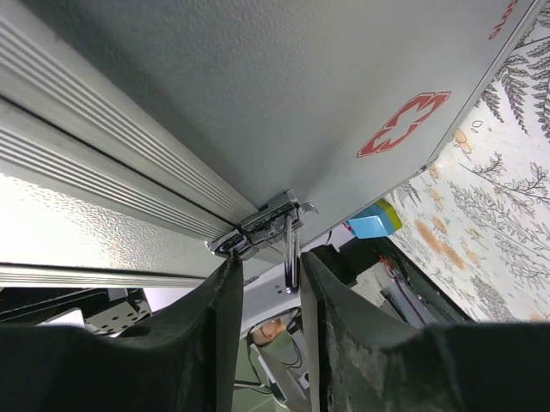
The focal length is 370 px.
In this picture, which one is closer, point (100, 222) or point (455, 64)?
point (100, 222)

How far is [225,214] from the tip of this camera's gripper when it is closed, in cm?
3.7

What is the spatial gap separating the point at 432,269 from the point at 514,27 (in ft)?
1.213

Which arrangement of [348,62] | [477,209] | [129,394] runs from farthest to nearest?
[477,209]
[348,62]
[129,394]

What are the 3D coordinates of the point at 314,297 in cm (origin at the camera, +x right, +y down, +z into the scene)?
(1.0, 2.4, 9.5)

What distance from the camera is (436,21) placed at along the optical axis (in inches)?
3.69

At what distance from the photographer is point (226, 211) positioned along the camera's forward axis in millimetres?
119

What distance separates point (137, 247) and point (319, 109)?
63mm

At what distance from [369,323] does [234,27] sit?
61 mm

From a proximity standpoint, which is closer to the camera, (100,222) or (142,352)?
(142,352)

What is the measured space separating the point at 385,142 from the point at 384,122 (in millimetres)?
20

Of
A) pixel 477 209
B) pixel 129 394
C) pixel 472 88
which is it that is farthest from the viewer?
pixel 477 209

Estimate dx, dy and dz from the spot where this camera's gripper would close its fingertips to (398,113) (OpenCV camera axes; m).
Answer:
(0.046, -0.054, -0.014)

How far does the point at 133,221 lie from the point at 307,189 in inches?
2.96

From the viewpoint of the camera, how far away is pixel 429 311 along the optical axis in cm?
59.5

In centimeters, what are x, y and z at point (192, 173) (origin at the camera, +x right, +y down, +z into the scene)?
(-2.0, -0.8, 8.8)

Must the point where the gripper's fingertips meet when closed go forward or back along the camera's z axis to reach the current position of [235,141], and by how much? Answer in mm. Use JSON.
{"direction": "back", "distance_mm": 61}

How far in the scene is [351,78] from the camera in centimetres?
9.8

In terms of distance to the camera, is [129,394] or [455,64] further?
[455,64]

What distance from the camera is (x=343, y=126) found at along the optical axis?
119mm

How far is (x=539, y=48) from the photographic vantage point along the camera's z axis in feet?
0.418

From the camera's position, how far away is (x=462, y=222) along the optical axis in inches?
10.95

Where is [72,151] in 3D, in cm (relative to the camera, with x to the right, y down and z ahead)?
(-3.3, -0.9, 6.1)

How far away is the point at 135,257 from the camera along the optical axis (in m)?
0.107

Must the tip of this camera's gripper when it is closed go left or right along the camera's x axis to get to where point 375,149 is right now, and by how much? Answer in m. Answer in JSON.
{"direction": "right", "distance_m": 0.043}

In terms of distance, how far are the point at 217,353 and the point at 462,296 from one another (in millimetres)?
381

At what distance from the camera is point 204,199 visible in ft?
0.335
